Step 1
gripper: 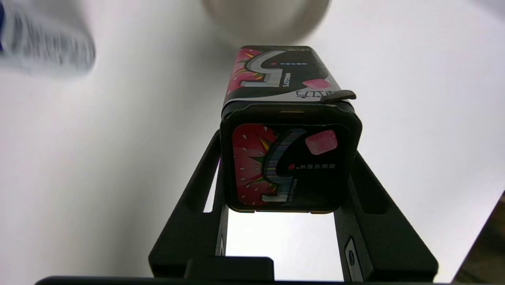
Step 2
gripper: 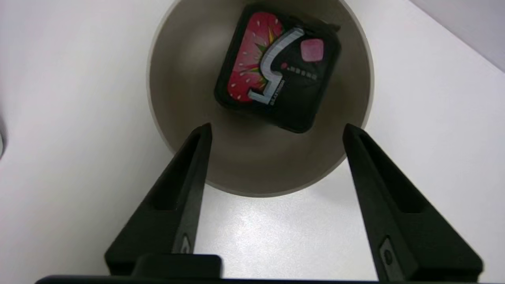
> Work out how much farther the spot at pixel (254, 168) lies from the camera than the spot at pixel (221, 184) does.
29 millimeters.
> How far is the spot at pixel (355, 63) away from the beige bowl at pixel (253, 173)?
91 millimeters.
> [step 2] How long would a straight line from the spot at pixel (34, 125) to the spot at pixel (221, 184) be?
148 millimeters.
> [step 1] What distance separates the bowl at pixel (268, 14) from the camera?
276 millimeters.
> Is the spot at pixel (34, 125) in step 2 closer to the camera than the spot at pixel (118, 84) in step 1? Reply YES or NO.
YES.
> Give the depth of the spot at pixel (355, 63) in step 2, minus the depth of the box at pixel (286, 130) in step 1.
61 millimeters.
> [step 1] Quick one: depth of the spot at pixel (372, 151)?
308 millimeters.
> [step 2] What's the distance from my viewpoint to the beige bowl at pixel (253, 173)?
163 millimeters.
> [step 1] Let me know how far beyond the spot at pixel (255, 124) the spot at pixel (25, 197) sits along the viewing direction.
173 millimeters.
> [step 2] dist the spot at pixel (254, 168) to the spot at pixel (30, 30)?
178 millimeters.
